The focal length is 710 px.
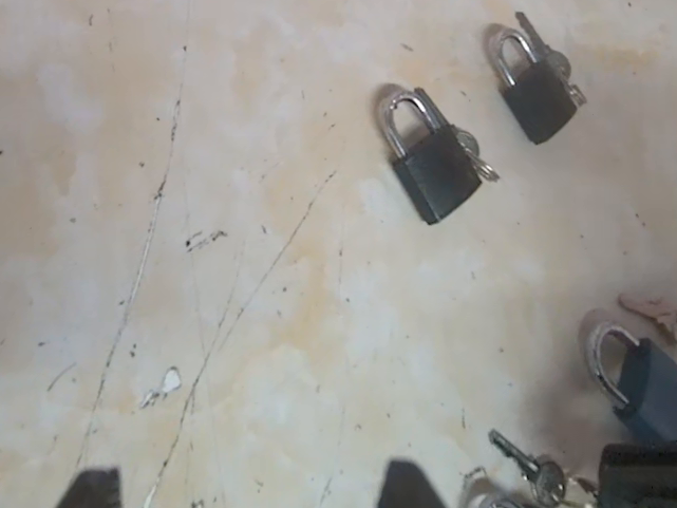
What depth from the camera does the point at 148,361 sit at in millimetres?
233

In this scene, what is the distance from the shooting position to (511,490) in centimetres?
30.8

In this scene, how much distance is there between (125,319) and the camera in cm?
23.0

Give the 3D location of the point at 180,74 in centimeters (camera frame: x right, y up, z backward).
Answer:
(-5.9, 6.2, -25.2)

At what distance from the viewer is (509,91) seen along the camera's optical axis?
34.1cm

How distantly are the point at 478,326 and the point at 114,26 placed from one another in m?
0.184

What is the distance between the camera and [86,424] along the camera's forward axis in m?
0.220

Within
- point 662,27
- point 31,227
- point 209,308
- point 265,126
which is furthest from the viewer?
point 662,27

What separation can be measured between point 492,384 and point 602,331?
0.208ft

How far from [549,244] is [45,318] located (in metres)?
0.225

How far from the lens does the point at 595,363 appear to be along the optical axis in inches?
13.41

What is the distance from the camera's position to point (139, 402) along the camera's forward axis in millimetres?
230

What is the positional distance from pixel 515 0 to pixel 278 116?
0.161 m

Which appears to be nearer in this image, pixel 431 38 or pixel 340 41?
pixel 340 41

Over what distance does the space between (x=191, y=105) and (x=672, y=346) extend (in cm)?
25.9

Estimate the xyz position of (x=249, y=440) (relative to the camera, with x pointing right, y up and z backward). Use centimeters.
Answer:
(-3.1, -5.5, -24.9)

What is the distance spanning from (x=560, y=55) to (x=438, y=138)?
105 mm

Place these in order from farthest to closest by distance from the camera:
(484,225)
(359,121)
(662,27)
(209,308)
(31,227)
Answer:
(662,27), (484,225), (359,121), (209,308), (31,227)

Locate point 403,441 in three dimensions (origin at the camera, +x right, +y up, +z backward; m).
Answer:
(0.021, -0.060, -0.283)

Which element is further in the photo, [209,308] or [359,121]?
[359,121]

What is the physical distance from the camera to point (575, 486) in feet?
1.070

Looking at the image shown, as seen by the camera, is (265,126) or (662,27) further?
(662,27)

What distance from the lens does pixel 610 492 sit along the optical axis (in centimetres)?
28.5
